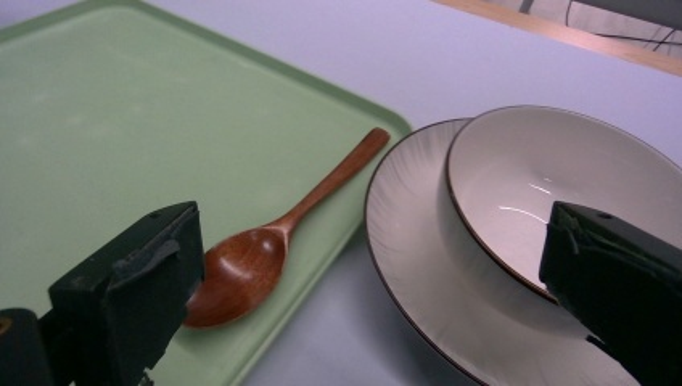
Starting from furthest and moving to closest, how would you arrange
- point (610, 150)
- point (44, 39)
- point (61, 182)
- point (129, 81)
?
point (44, 39) > point (129, 81) > point (61, 182) > point (610, 150)

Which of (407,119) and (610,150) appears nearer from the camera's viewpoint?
(610,150)

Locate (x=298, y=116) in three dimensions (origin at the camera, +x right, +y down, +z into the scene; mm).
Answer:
(-34, -61, 279)

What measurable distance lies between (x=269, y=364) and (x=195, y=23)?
1.063 feet

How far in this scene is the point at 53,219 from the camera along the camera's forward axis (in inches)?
8.20

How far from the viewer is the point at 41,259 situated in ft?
0.630

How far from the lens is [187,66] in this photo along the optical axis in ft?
1.026

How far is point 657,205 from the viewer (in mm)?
166

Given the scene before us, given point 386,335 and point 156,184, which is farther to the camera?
point 156,184

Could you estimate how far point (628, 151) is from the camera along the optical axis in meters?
0.175

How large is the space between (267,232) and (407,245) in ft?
0.265

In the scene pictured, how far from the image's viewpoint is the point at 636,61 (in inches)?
16.06

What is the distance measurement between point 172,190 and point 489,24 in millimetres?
384

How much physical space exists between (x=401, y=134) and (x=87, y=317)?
239 millimetres

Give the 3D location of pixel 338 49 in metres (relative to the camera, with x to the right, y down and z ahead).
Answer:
(-0.002, -0.144, 0.351)

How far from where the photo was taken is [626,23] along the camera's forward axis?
155.2 cm

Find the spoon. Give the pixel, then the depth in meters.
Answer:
(259,259), 0.187 meters

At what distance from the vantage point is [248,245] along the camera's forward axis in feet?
0.630

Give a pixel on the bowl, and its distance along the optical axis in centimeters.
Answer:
(549,179), 19.1 centimeters
